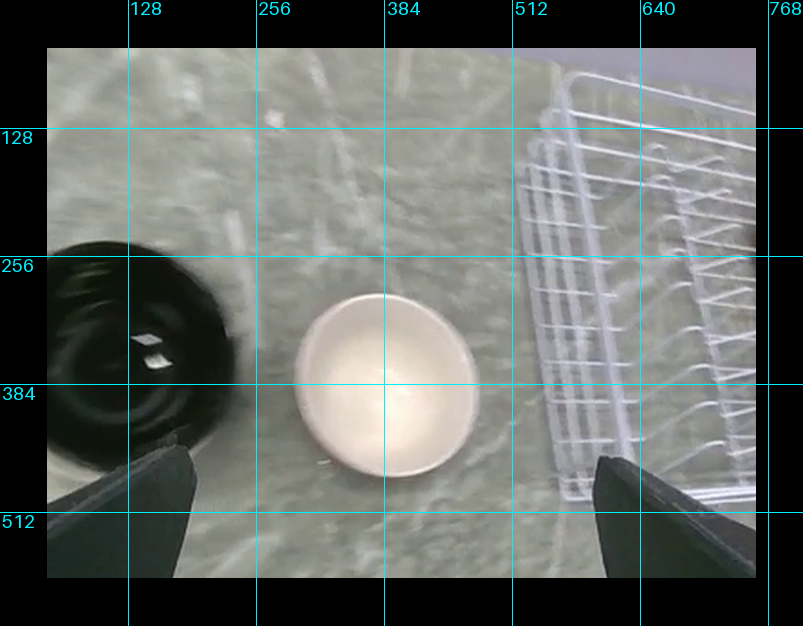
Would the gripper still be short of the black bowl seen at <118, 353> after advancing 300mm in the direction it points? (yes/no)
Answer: no
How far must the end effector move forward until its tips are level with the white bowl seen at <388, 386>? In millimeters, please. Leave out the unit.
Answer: 227
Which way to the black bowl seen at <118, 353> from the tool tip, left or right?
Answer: left
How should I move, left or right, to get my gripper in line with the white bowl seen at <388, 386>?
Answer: left
